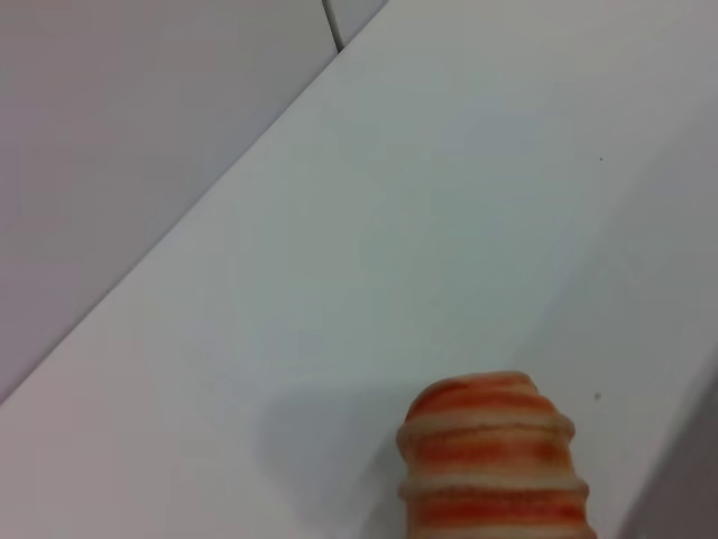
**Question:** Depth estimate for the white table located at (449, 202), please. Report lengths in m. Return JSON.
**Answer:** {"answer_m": 0.318}

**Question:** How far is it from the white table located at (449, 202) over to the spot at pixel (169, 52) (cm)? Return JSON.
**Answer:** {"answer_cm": 13.9}

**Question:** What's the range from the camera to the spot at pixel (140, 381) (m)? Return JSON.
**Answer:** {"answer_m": 0.309}

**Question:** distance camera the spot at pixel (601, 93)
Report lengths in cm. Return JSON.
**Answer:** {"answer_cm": 32.8}

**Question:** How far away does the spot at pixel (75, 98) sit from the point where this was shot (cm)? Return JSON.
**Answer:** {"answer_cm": 26.7}

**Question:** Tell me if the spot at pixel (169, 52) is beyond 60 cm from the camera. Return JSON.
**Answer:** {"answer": false}

